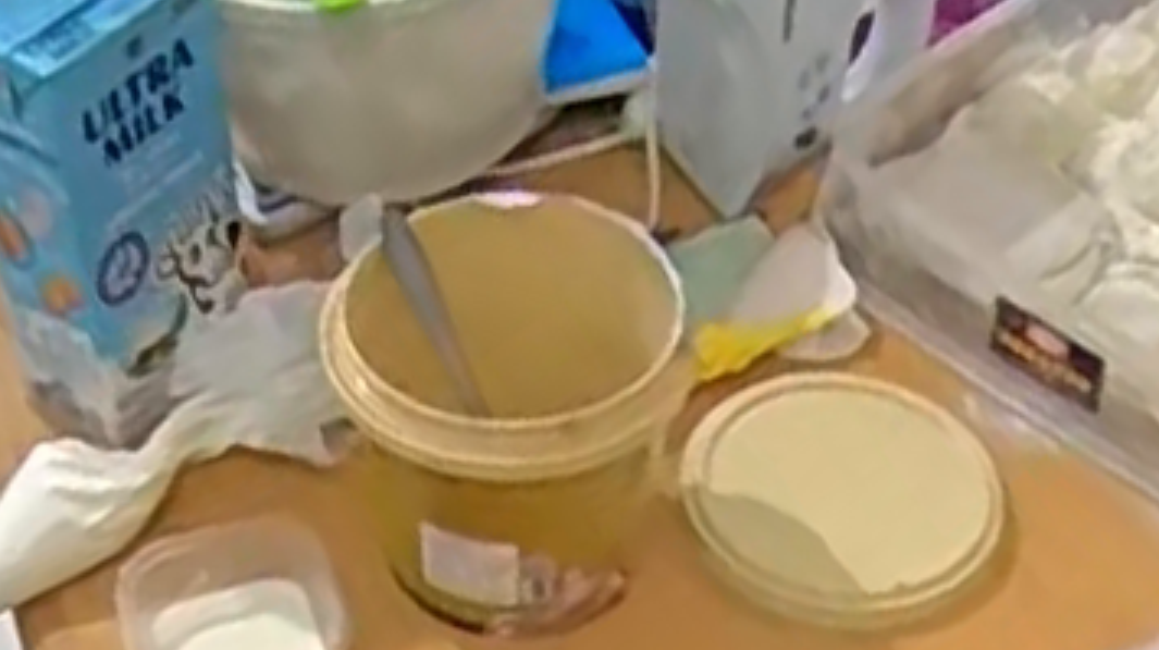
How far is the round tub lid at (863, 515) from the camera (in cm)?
76.4
